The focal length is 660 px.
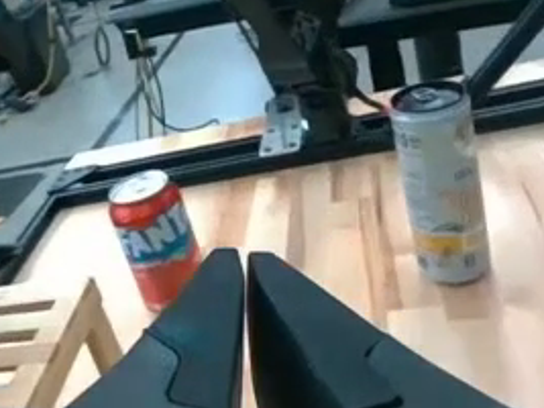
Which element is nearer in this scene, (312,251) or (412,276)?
(412,276)

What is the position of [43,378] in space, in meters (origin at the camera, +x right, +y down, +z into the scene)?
(-0.107, 0.082, 0.303)

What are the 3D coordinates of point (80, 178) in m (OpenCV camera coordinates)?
(-0.264, -0.035, 0.881)

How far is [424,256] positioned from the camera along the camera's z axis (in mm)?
554

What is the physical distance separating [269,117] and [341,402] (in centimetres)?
81.9

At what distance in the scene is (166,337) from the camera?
0.241 feet

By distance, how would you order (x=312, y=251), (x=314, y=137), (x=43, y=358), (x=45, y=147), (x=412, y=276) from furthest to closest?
(x=45, y=147), (x=314, y=137), (x=312, y=251), (x=412, y=276), (x=43, y=358)

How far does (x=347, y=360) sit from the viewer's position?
71 mm

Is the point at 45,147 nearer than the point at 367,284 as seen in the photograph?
No

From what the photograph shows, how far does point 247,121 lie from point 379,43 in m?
0.27

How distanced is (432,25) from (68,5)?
4.96 meters

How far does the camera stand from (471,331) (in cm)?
50.9

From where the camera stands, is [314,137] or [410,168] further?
[314,137]

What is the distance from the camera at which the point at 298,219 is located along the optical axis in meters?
0.70

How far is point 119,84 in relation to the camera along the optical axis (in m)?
4.19

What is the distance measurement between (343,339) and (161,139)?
893mm

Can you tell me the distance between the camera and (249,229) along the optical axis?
704 mm

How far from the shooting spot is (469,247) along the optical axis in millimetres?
539

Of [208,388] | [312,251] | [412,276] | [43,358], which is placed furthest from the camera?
[312,251]

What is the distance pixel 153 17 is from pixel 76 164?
36.1 cm

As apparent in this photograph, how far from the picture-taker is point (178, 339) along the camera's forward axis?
7.3cm

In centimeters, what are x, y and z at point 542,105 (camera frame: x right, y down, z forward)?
(29.2, -10.9, 75.7)
